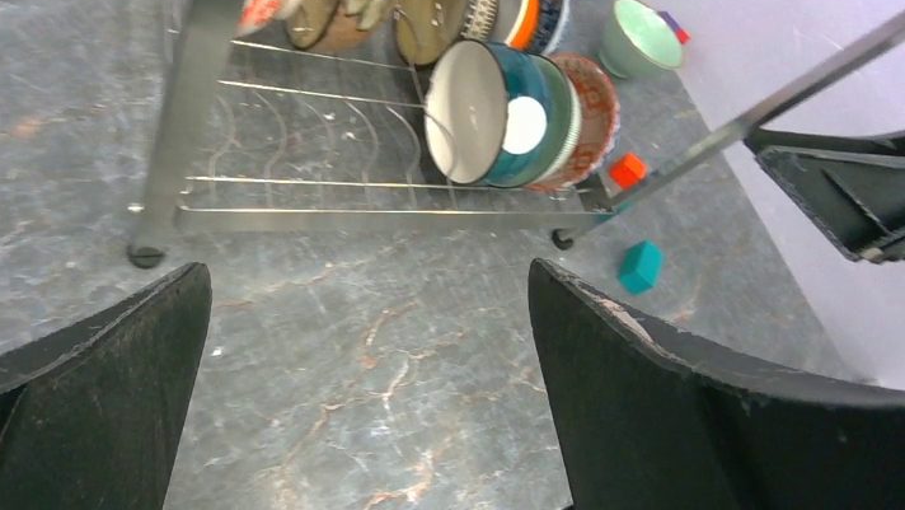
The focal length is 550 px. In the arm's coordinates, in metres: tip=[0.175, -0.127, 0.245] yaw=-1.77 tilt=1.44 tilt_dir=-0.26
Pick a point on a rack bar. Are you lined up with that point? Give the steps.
Rack bar: at (802, 93)
Where the gripper would land if lowered vertically: (209, 420)
Gap right in the image ≈ 0.314 m
Gap up in the image ≈ 0.186 m
Image right, in the arm's axes = (cos(yaw), sin(yaw)) = (cos(-1.77), sin(-1.77)) = (-0.198, -0.980)
Image up, in the arm's axes = (-sin(yaw), cos(yaw)) = (0.980, -0.198)
Move = gap right × image right + gap up × image up = 0.314 × (-0.198, -0.980) + 0.186 × (0.980, -0.198) = (0.120, -0.345) m
Target = tip + move = (0.175, -0.127) + (0.120, -0.345) = (0.295, -0.472) m
Length of the move = √(0.120² + (-0.345)²) = 0.365 m
Lined up (within 0.02 m)? 0.365 ≥ 0.02, so no
